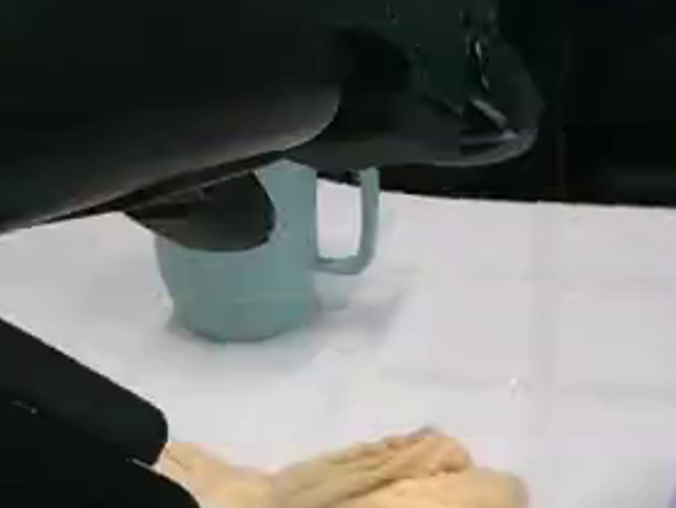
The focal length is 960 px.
What's the depth of pixel 601,285 in this frame? Around 458mm.
What's the range from the camera to pixel 314,390? 394mm.
distance from camera to pixel 154,360? Roughly 422mm.
